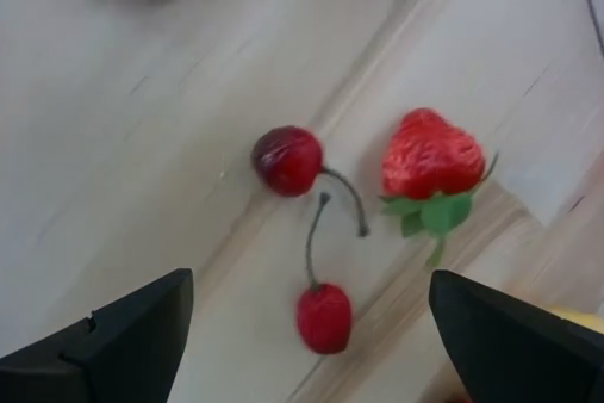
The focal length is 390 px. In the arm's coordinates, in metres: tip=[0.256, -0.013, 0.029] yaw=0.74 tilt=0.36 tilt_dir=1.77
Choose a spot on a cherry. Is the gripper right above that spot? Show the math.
Cherry: at (287, 154)
Spot straight below the gripper: (290, 268)
Gap right in the picture ≈ -0.006 m
Gap up in the picture ≈ 0.038 m
Picture right, in the arm's axes = (cos(yaw), sin(yaw)) = (cos(0.74), sin(0.74)) = (0.738, 0.674)
Picture up, in the arm's axes = (-sin(yaw), cos(yaw)) = (-0.674, 0.738)
Move = gap right × picture right + gap up × picture up = -0.006 × (0.738, 0.674) + 0.038 × (-0.674, 0.738) = (-0.030, 0.024) m
Goal = tip + move = (0.256, -0.013) + (-0.030, 0.024) = (0.226, 0.011) m
Distance to move = √((-0.030)² + 0.024²) = 0.038 m
Lined up (within 0.02 m)? 0.038 ≥ 0.02, so no
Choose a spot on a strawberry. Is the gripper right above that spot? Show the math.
Strawberry: at (433, 165)
Spot straight below the gripper: (290, 268)
Gap right in the picture ≈ 0.037 m
Gap up in the picture ≈ 0.035 m
Picture right, in the arm's axes = (cos(yaw), sin(yaw)) = (cos(0.74), sin(0.74)) = (0.738, 0.674)
Picture up, in the arm's axes = (-sin(yaw), cos(yaw)) = (-0.674, 0.738)
Move = gap right × picture right + gap up × picture up = 0.037 × (0.738, 0.674) + 0.035 × (-0.674, 0.738) = (0.004, 0.051) m
Goal = tip + move = (0.256, -0.013) + (0.004, 0.051) = (0.260, 0.038) m
Distance to move = √(0.004² + 0.051²) = 0.051 m
Lined up (within 0.02 m)? 0.051 ≥ 0.02, so no
